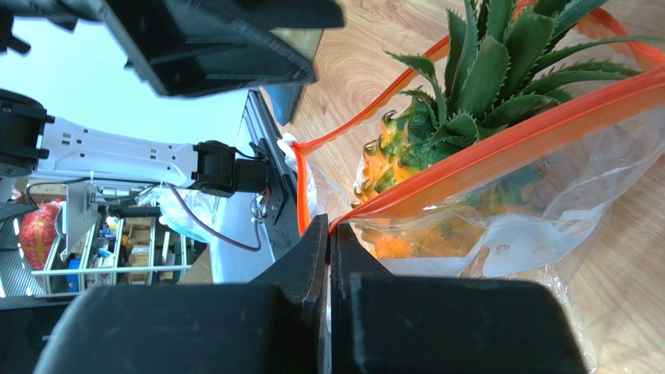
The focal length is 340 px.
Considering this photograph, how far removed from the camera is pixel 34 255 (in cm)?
370.8

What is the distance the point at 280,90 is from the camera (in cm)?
53.8

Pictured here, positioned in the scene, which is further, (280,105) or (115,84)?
(115,84)

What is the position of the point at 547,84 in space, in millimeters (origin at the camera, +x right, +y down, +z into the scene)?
(98, -45, 148)

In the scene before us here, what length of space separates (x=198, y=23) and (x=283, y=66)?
1.73 inches

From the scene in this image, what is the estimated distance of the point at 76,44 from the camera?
659 mm

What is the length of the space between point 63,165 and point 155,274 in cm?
470.4

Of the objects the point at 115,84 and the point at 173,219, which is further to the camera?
the point at 173,219

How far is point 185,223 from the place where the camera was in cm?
115.3

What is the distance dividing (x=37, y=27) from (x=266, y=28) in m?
0.733

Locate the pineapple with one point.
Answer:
[460, 86]

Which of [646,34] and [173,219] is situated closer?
[646,34]

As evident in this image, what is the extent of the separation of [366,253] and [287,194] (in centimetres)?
47.5

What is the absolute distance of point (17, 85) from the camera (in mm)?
664

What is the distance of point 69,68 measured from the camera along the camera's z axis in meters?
0.681

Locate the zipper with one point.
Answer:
(513, 147)

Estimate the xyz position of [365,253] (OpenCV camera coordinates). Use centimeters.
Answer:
(1.1, 2.0, 10.1)

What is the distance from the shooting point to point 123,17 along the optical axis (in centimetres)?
14.7

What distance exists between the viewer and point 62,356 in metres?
0.030
